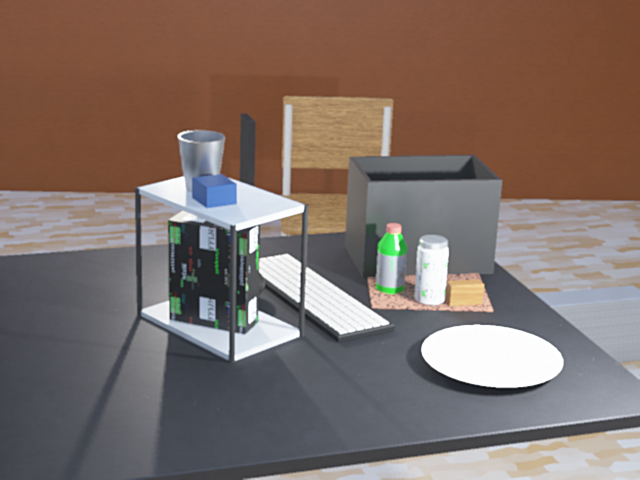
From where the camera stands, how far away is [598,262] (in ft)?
17.358

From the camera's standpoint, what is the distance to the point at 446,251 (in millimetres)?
2390

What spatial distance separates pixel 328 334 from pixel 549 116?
157.01 inches

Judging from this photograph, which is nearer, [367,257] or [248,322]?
[248,322]

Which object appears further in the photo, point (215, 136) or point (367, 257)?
point (367, 257)

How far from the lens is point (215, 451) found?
184.2cm

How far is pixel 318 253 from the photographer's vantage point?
105.97 inches

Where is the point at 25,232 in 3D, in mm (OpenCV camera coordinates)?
(-1362, -35, 5380)

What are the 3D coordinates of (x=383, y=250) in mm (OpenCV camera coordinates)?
(134, 22, 2449)

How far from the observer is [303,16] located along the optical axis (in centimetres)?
573.3

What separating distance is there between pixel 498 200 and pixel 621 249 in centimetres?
309.0

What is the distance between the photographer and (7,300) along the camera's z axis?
93.33 inches

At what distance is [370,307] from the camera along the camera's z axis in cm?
240.6

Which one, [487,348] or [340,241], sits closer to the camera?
[487,348]

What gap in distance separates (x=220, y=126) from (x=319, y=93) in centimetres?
52.9

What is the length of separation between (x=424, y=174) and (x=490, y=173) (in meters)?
0.182

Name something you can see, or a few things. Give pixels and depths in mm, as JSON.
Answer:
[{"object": "jar", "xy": [431, 270], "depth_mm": 2389}, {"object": "bottle", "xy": [391, 261], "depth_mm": 2449}]

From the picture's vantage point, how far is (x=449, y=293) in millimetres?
2419
